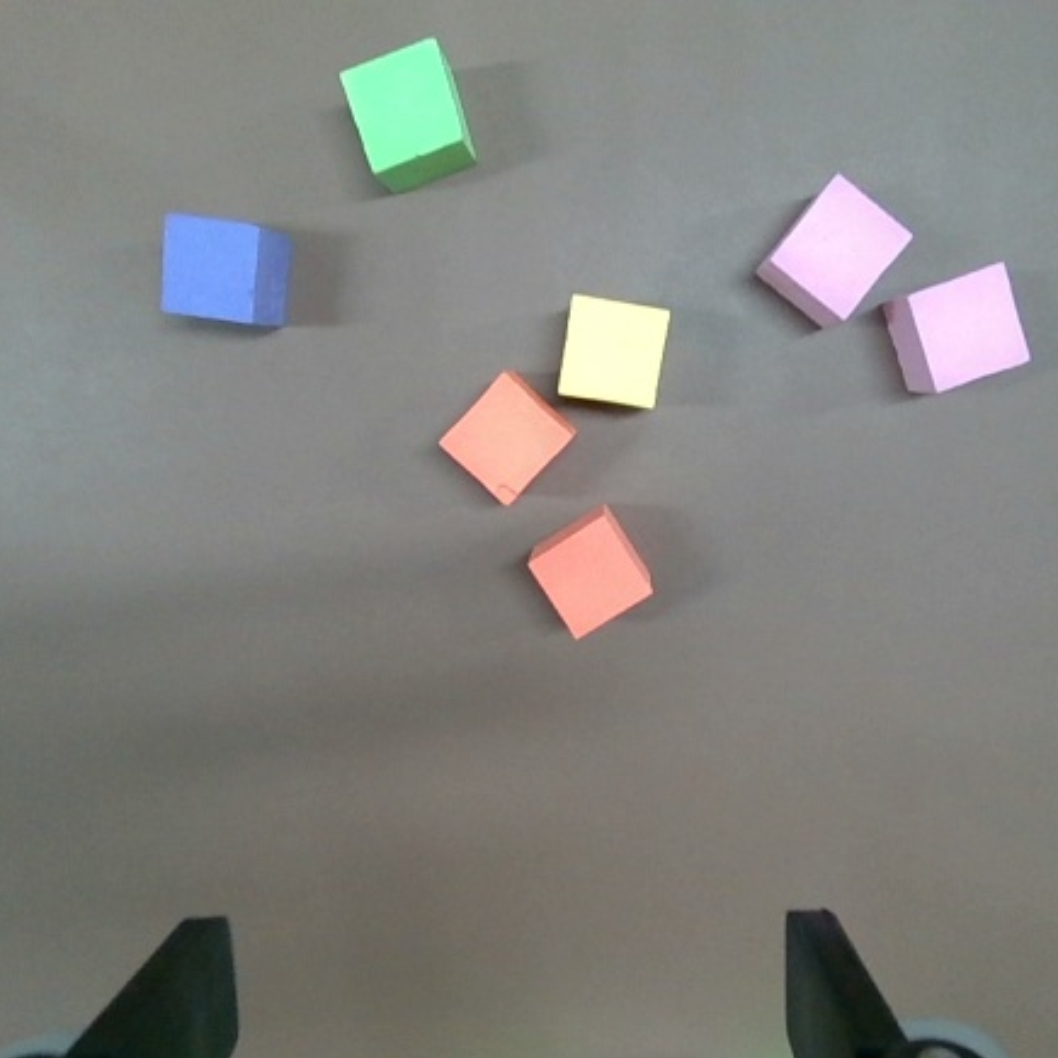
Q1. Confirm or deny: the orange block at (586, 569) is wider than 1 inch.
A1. Yes.

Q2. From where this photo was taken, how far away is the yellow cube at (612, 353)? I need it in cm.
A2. 57.2 centimetres.

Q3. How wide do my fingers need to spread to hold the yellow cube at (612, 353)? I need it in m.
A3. 0.058 metres.

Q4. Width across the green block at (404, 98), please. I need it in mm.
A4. 64 millimetres.

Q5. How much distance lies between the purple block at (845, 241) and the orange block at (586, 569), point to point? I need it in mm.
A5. 250 millimetres.

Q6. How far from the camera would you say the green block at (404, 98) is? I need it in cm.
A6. 55.0 centimetres.

